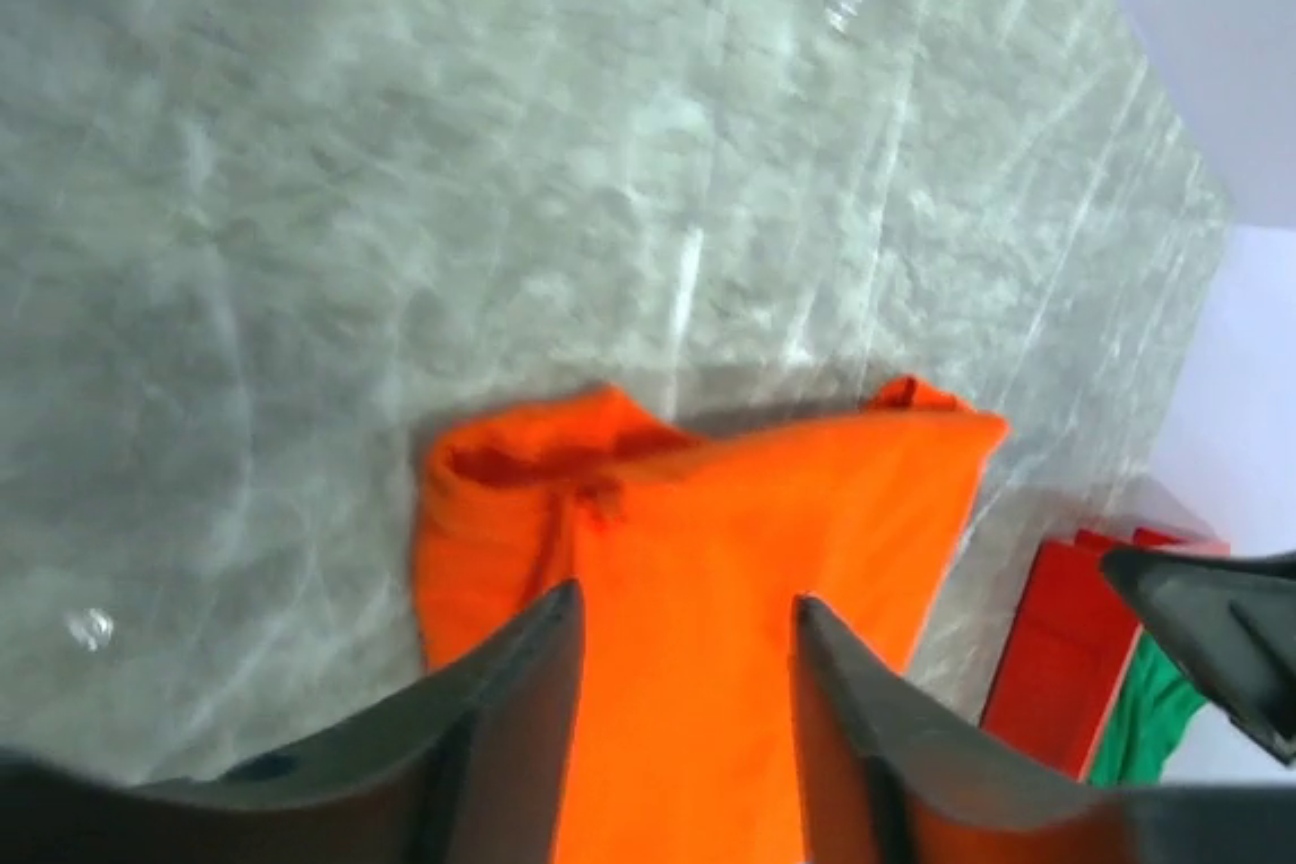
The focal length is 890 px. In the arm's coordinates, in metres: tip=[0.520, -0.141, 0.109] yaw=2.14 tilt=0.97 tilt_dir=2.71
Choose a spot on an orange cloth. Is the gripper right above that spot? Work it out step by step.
Orange cloth: at (690, 539)
Where the gripper would land: (418, 491)
Gap right in the image ≈ 0.065 m
Gap up in the image ≈ -0.030 m
Image right, in the arm's axes = (cos(yaw), sin(yaw)) = (cos(2.14), sin(2.14)) = (-0.539, 0.842)
Image up, in the arm's axes = (-sin(yaw), cos(yaw)) = (-0.842, -0.539)
Move = gap right × image right + gap up × image up = 0.065 × (-0.539, 0.842) + (-0.030) × (-0.842, -0.539) = (-0.010, 0.071) m
Target = tip + move = (0.520, -0.141) + (-0.010, 0.071) = (0.510, -0.070) m
Distance to move = √((-0.010)² + 0.071²) = 0.072 m
Lined up (within 0.02 m)? 0.072 ≥ 0.02, so no
